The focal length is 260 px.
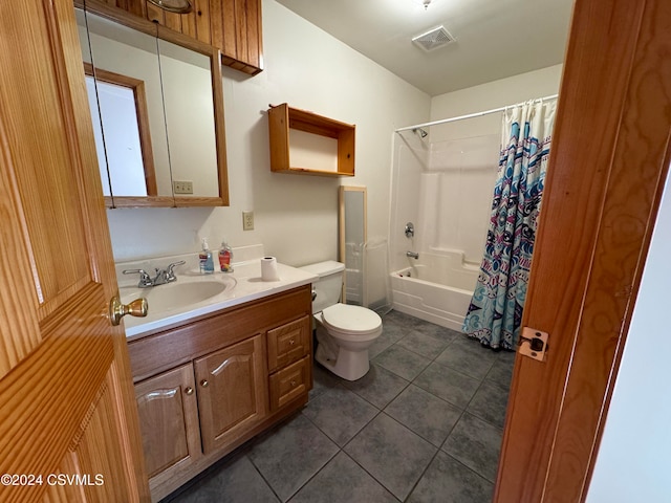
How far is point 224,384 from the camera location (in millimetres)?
1143

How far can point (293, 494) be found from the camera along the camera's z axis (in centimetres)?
112

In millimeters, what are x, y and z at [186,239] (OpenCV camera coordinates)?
(-814, -66, 1442)

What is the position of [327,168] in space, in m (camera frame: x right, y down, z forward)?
(-0.06, -0.65, 2.05)

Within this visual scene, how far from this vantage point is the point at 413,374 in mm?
1860

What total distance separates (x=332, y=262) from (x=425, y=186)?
168 centimetres

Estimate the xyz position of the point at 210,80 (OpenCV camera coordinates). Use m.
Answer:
(-0.64, -0.88, 1.35)

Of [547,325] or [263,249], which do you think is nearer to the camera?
[547,325]

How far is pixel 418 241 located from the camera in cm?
315

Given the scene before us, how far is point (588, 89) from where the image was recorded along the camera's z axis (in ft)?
1.47

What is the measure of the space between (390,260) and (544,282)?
2.38 m

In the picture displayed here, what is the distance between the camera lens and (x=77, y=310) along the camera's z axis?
0.40 metres

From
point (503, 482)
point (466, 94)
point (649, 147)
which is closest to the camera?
point (649, 147)

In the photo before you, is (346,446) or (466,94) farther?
(466,94)

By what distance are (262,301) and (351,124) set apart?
1612 millimetres

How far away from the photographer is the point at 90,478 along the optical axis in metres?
0.42

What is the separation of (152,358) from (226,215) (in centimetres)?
87

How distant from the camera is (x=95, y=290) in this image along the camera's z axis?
0.48 metres

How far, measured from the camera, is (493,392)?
1690mm

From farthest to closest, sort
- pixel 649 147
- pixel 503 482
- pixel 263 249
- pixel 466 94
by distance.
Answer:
1. pixel 466 94
2. pixel 263 249
3. pixel 503 482
4. pixel 649 147

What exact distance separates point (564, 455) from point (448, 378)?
1.39 metres

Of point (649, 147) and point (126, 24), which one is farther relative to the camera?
point (126, 24)

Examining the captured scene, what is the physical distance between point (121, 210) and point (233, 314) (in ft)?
2.40
